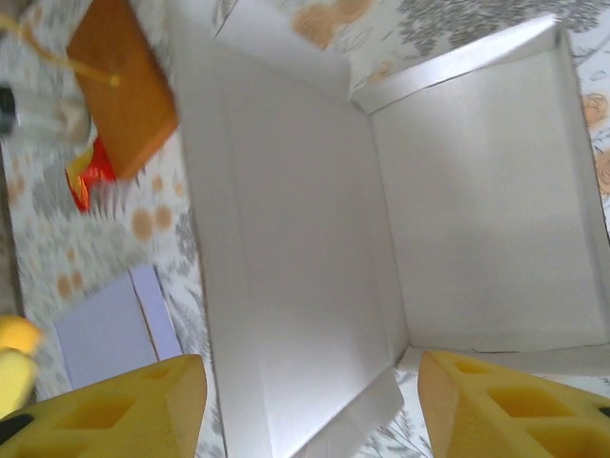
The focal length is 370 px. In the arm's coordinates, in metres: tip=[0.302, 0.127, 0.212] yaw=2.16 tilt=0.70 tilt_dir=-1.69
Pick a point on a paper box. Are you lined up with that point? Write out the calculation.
Paper box: pixel (420, 214)
Where the gripper would land if lowered straight down: (462, 275)
Gap right in the picture ≈ -0.028 m
Gap up in the picture ≈ 0.044 m
Picture right, in the arm's axes = (cos(yaw), sin(yaw)) = (cos(2.16), sin(2.16)) = (-0.556, 0.831)
Picture up, in the arm's axes = (-sin(yaw), cos(yaw)) = (-0.831, -0.556)
Move = gap right × picture right + gap up × picture up = -0.028 × (-0.556, 0.831) + 0.044 × (-0.831, -0.556) = (-0.021, -0.048) m
Goal = tip + move = (0.302, 0.127) + (-0.021, -0.048) = (0.281, 0.079) m
Length of the move = √((-0.021)² + (-0.048)²) = 0.052 m
Lined up (within 0.02 m)? 0.052 ≥ 0.02, so no
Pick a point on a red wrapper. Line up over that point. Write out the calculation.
Red wrapper: pixel (90, 169)
Where the gripper would land if lowered straight down: (462, 275)
Gap right in the picture ≈ -0.405 m
Gap up in the picture ≈ 0.108 m
Picture right, in the arm's axes = (cos(yaw), sin(yaw)) = (cos(2.16), sin(2.16)) = (-0.556, 0.831)
Picture up, in the arm's axes = (-sin(yaw), cos(yaw)) = (-0.831, -0.556)
Move = gap right × picture right + gap up × picture up = -0.405 × (-0.556, 0.831) + 0.108 × (-0.831, -0.556) = (0.135, -0.397) m
Goal = tip + move = (0.302, 0.127) + (0.135, -0.397) = (0.437, -0.270) m
Length of the move = √(0.135² + (-0.397)²) = 0.419 m
Lined up before the move (within 0.02 m)? 0.419 ≥ 0.02, so no
